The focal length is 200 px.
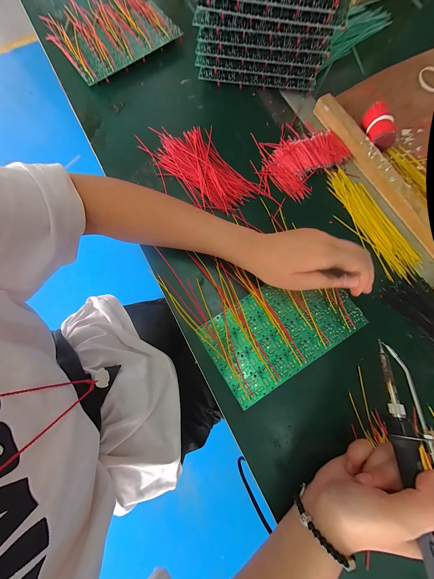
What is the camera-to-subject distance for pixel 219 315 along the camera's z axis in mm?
241

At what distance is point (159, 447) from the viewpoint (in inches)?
12.27

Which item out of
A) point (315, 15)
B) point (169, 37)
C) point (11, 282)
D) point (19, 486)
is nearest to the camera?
point (19, 486)

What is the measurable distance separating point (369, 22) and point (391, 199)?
35.4 cm

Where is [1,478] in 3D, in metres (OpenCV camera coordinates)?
(-0.149, 0.130, 0.140)

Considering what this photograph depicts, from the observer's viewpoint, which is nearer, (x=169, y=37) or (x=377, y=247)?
(x=377, y=247)

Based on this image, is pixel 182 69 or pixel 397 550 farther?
pixel 182 69

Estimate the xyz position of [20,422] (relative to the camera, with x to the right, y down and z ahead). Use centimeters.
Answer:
(-16.1, 10.9, 16.6)

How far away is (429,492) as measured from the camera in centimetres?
14.4

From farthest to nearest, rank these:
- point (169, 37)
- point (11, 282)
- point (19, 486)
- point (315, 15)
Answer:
point (169, 37) > point (315, 15) > point (11, 282) > point (19, 486)

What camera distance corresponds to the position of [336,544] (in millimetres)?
165

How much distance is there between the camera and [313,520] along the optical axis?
0.176 m

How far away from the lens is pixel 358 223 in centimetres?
27.3

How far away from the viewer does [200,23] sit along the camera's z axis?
262mm

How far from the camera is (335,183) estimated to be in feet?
0.921

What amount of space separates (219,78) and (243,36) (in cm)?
5.9

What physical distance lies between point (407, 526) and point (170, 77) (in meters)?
0.598

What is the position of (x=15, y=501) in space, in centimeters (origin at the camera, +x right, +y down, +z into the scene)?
(-13.9, 14.5, 13.9)

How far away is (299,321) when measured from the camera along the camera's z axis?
0.238 metres

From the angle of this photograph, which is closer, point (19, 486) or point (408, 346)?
point (19, 486)

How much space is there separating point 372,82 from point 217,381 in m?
0.485

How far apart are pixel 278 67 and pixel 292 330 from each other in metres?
0.366

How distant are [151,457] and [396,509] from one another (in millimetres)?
291
